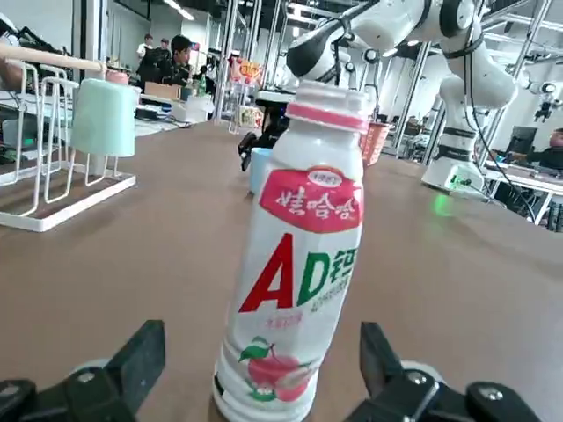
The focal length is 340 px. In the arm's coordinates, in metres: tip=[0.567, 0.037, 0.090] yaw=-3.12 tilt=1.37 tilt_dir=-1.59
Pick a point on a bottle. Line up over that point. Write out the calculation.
Bottle: pixel (295, 265)
Spot straight below the gripper: below the picture
Error right in the picture: about 0.009 m
Error up in the picture: about 0.016 m
Picture right, in the arm's axes = (cos(yaw), sin(yaw)) = (cos(-3.12), sin(-3.12)) = (-1.000, -0.022)
Picture up, in the arm's axes = (-sin(yaw), cos(yaw)) = (0.022, -1.000)
Move = error right * picture right + error up * picture up = 0.009 * (-1.000, -0.022) + 0.016 * (0.022, -1.000) = (-0.009, -0.016) m
New position = tip + move = (0.567, 0.037) + (-0.009, -0.016) = (0.558, 0.021) m
Length of the move = sqrt((-0.009)^2 + (-0.016)^2) = 0.018 m
Lined up before moving (within 0.02 m)? 0.018 < 0.02, so yes
